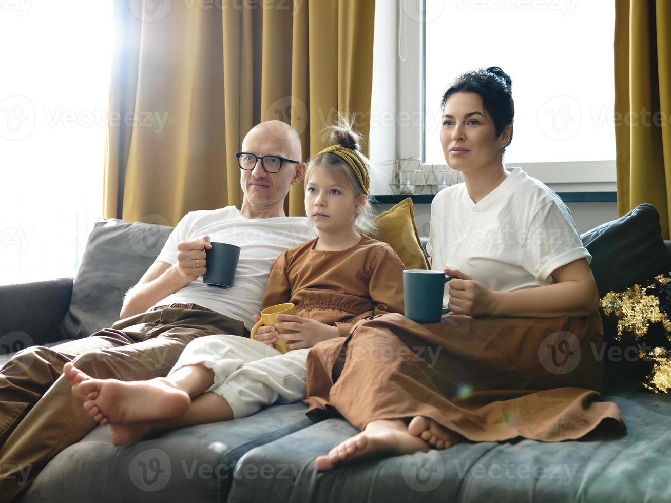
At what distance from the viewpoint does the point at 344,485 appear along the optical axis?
101 cm

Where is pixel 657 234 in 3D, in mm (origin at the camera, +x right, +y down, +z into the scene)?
(825, -44, 1625)

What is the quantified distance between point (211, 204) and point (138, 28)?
91 cm

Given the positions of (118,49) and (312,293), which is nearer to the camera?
(312,293)

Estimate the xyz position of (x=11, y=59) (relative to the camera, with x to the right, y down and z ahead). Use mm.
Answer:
(-1532, -907, 2930)

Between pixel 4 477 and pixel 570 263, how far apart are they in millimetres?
1217

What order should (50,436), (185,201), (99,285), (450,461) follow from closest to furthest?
(450,461) → (50,436) → (99,285) → (185,201)

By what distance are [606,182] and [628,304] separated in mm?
844

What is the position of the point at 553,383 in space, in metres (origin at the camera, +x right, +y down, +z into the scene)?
(0.47, 0.28, 1.35)

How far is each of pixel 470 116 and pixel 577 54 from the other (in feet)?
3.75

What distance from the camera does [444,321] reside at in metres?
1.34

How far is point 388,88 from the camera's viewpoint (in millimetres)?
2630

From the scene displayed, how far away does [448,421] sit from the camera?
43.7 inches

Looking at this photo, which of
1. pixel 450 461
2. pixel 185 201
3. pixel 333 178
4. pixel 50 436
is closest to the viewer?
pixel 450 461

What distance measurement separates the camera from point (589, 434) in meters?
1.13

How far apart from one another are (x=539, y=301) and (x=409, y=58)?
1.61 m

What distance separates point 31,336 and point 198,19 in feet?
4.92

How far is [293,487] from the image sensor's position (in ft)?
3.39

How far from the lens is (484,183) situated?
5.12 feet

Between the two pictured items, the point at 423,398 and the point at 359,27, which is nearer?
the point at 423,398

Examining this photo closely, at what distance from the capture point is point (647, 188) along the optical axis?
1.90 metres

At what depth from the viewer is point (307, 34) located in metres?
2.49

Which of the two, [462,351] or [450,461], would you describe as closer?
[450,461]
